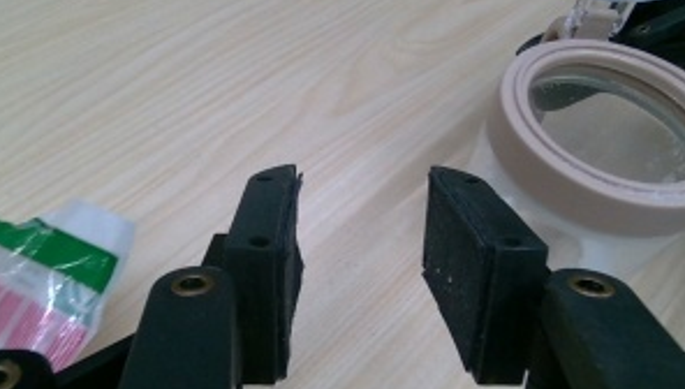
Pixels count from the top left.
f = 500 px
How far off is the spot at pixel (489, 269) from whoever took this picture?
[a] 3.9 cm
[b] 8.0 cm
=> [b] 8.0 cm
Between the spot at pixel (554, 350) and the spot at pixel (359, 318), what's closest to the camera?
[a] the spot at pixel (359, 318)
[b] the spot at pixel (554, 350)
=> [b] the spot at pixel (554, 350)
What's the distance to the spot at pixel (420, 202) from the camera position?
[a] 40.3 cm
[b] 25.6 cm
[c] 63.6 cm
[d] 16.2 cm
=> [b] 25.6 cm
